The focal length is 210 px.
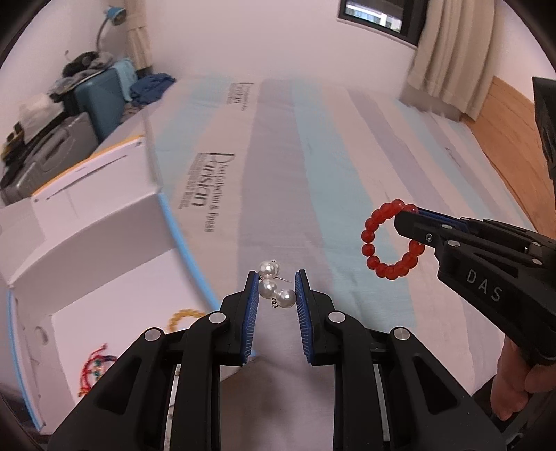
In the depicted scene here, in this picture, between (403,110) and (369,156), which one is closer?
(369,156)

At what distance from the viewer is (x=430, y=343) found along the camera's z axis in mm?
257

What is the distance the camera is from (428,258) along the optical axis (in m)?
0.363

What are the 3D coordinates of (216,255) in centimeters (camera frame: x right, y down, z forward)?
(-9.6, 4.5, 33.3)

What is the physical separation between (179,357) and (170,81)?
3.928 feet

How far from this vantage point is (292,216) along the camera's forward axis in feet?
1.325

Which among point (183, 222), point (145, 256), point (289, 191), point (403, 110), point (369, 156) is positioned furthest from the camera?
point (403, 110)

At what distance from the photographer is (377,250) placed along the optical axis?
36.8 centimetres

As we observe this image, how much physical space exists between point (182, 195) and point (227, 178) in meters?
0.109

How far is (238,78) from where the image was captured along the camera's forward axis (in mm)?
862

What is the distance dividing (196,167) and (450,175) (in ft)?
2.902

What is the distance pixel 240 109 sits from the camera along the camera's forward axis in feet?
2.348

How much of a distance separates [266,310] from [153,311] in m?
0.168

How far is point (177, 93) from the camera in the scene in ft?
2.520

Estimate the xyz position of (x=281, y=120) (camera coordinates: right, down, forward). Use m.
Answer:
(0.016, -0.373, 0.675)

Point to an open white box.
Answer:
[87,243]

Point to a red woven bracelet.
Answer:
(93, 367)

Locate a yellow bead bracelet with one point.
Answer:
(181,315)

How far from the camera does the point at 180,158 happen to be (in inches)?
19.80

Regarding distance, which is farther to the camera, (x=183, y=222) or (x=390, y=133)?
(x=390, y=133)
